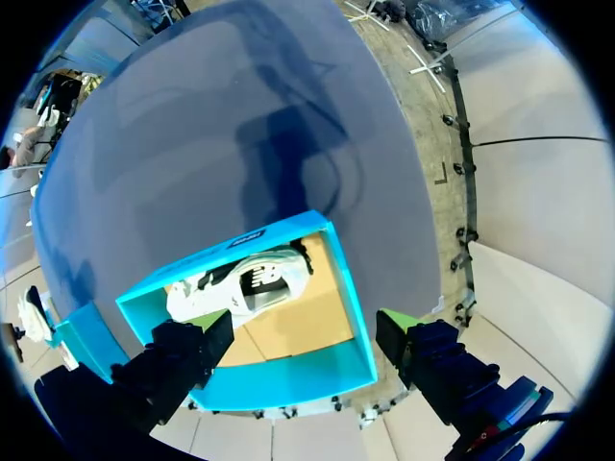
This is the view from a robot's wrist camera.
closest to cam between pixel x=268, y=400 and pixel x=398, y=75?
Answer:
pixel x=268, y=400
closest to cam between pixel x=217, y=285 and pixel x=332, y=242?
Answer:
pixel x=332, y=242
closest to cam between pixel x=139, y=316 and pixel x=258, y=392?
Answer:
pixel x=139, y=316
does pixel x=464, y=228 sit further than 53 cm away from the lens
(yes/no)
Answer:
yes
